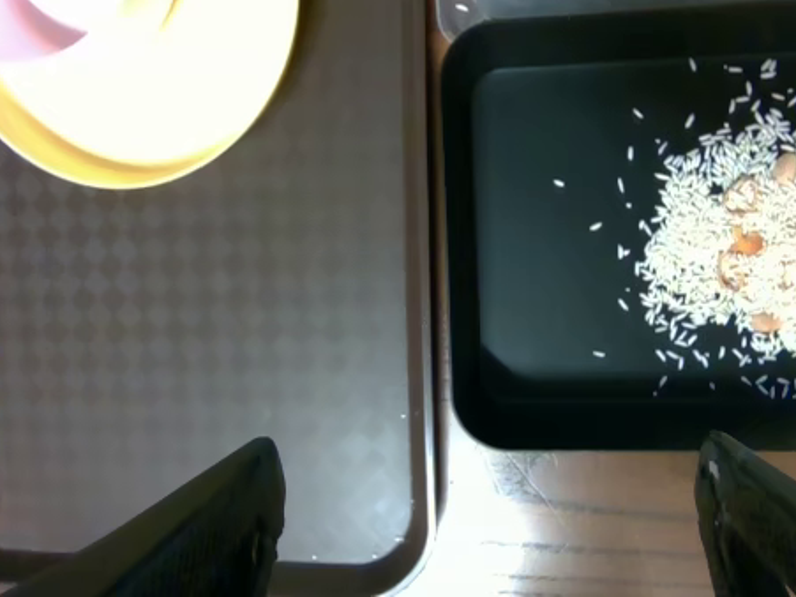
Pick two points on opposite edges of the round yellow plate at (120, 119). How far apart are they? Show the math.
Actual span ≈ 16.1 cm
Opposite edges: (1, 137), (295, 26)
Span in pixels = √((295 − 1)² + (137 − 26)²) = 314 px
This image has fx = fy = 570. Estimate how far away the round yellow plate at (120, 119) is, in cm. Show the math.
Distance from the camera = focal length × actual span ÷ span in pixels = 570 × 16.1 ÷ 314 = 29.2 cm
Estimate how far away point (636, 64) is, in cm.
27.3
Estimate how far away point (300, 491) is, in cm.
30.9
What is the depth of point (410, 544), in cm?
30.4
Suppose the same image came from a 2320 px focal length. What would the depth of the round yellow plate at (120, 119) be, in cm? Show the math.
Distance from the camera = focal length × actual span ÷ span in pixels = 2320 × 16.1 ÷ 314 = 119.0 cm
